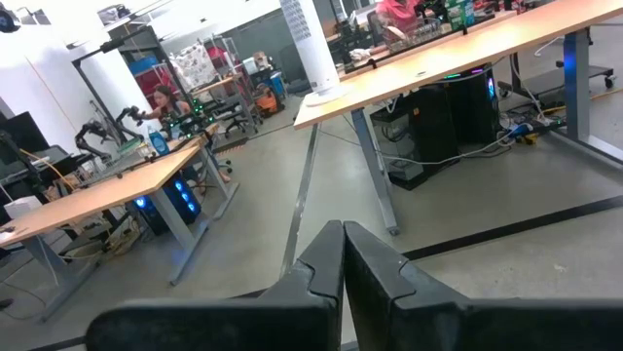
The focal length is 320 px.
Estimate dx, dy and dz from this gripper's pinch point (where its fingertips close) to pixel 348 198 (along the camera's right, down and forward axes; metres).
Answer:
(0.238, 0.126, 2.217)

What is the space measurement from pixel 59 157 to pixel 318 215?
8.772 feet

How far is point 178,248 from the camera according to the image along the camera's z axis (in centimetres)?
264.5

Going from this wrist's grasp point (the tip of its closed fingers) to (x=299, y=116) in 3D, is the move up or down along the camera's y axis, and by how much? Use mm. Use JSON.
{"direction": "up", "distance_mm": 344}

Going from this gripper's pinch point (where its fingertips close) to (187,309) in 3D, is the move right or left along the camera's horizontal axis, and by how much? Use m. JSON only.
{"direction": "left", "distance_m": 0.024}

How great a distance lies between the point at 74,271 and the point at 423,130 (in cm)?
325.1

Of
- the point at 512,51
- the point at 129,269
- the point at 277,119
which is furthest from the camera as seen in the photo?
the point at 277,119

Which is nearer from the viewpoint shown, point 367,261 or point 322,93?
point 367,261

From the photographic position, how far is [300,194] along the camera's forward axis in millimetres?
2684

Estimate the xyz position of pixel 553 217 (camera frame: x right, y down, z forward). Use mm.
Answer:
(1130, 185, 1475)

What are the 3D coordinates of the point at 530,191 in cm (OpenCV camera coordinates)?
(116.0, 6.9, 168.1)

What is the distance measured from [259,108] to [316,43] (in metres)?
4.007

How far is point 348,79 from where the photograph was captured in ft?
6.718

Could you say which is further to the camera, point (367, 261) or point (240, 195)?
point (240, 195)

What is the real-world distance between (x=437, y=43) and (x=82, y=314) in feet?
10.206

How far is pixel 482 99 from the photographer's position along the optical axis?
2087 millimetres

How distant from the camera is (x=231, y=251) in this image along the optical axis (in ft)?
7.534

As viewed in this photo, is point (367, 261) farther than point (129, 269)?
No

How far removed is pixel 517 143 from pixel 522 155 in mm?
180

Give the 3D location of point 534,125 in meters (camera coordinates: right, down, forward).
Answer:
(1.482, -0.358, 2.098)

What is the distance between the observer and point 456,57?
155.8cm

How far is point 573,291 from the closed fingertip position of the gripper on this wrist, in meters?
1.468

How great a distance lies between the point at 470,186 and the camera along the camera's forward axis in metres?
1.905

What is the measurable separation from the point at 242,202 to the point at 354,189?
1156mm

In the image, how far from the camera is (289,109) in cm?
551.2

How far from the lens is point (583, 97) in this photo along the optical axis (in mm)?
1722

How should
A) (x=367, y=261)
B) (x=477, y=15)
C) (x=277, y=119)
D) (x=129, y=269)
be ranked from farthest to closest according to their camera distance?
(x=277, y=119) > (x=129, y=269) > (x=477, y=15) > (x=367, y=261)
